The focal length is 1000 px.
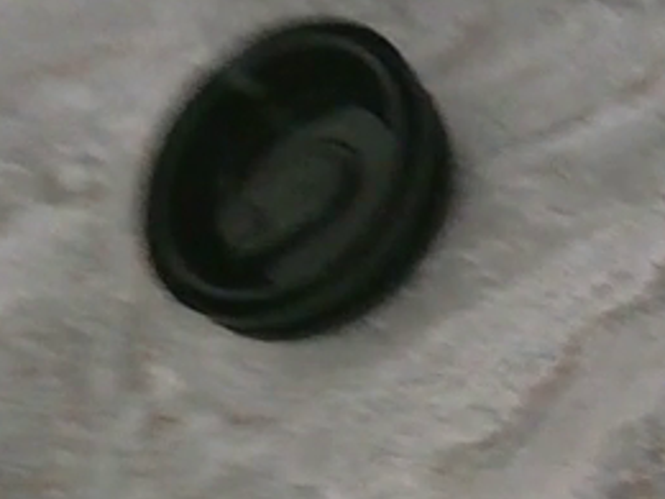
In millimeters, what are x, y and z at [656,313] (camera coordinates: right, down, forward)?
(87, 17, 262)

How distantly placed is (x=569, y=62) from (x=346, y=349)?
106 mm

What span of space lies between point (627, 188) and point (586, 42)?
48 mm

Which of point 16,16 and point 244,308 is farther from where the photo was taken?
point 16,16

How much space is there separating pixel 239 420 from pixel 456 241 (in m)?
0.084

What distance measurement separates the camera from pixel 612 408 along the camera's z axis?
258mm

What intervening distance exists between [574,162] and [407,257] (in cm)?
5.9

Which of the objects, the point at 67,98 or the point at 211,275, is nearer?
the point at 211,275

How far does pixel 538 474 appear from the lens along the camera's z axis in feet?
0.854

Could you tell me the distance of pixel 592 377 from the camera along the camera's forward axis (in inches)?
10.36

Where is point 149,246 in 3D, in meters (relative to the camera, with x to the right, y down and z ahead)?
(-0.050, 0.000, 0.288)

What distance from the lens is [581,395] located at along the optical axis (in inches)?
10.34

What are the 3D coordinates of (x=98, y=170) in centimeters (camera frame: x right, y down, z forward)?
(-7.7, -2.5, 34.8)

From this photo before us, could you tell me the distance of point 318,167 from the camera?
0.292 m

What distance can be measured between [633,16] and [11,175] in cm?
21.3

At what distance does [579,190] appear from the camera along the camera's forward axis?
11.06 inches

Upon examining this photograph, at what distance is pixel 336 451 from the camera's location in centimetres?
28.5

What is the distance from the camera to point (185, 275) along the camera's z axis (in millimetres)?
280

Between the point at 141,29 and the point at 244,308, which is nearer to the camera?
the point at 244,308

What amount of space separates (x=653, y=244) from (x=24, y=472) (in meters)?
0.207

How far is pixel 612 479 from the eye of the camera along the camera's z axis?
0.829 feet
